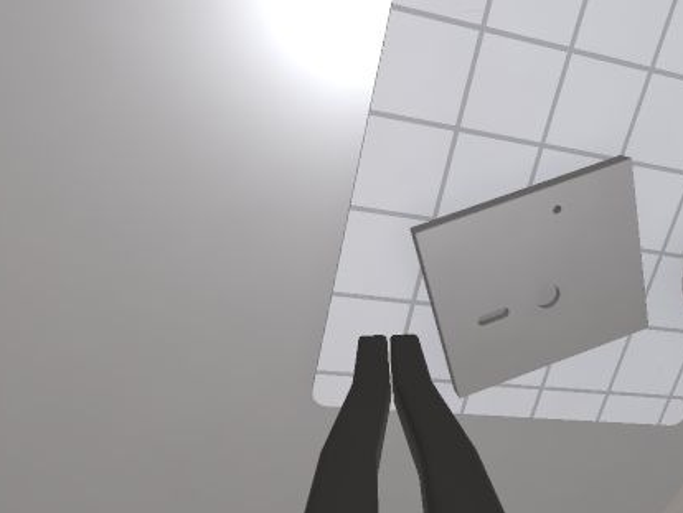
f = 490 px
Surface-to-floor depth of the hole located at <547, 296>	4 millimeters
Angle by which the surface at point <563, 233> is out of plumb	90°
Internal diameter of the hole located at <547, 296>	16 millimeters
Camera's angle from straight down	24°
